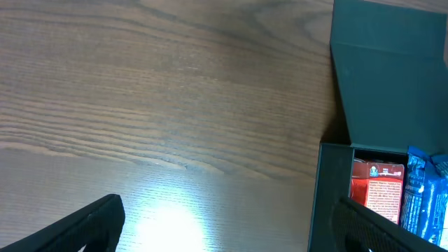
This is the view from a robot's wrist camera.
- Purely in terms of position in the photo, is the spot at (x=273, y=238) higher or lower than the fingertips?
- In the photo, the spot at (x=273, y=238) appears lower than the fingertips.
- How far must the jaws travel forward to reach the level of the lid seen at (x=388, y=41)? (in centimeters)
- I'd say 32.9 cm.
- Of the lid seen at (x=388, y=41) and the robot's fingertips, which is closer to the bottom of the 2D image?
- The robot's fingertips are nearer the bottom of the 2D image than the lid seen at (x=388, y=41).
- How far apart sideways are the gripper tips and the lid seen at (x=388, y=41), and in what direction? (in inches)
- That's 10.6 in right.
